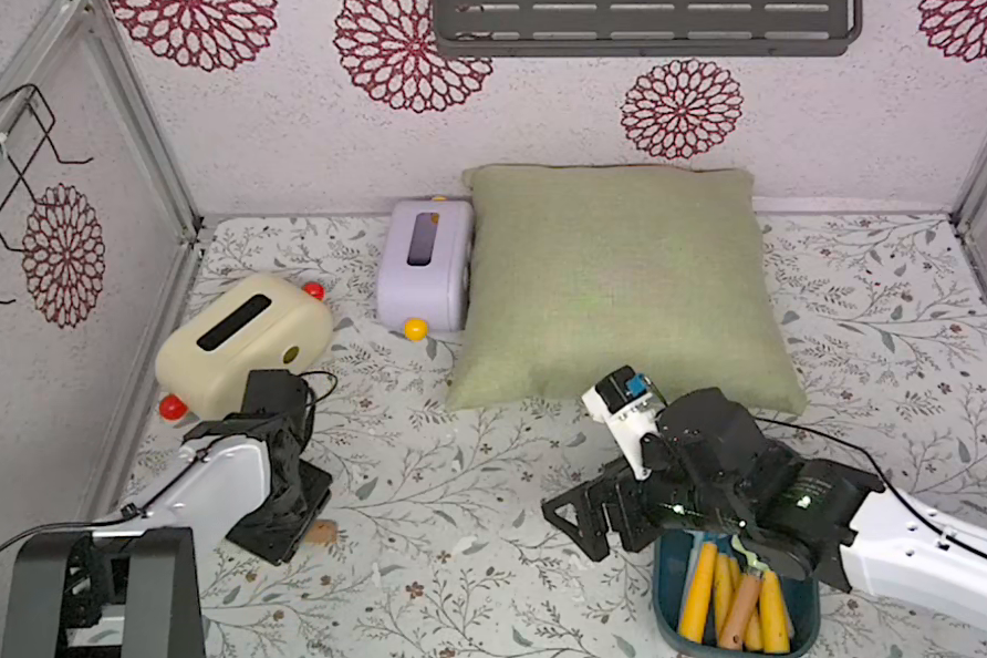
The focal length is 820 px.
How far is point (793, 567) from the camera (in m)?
0.578
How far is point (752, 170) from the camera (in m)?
1.234
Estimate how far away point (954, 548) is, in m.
0.517
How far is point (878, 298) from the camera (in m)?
1.147
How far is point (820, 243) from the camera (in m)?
1.220
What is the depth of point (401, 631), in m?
0.859
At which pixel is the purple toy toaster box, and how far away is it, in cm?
(428, 252), 106.7 cm
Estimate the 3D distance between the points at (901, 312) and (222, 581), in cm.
91.8
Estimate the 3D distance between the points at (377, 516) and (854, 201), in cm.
85.0
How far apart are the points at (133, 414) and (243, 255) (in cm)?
26.9
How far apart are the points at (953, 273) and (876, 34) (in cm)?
35.9
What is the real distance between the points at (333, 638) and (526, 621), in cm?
20.1
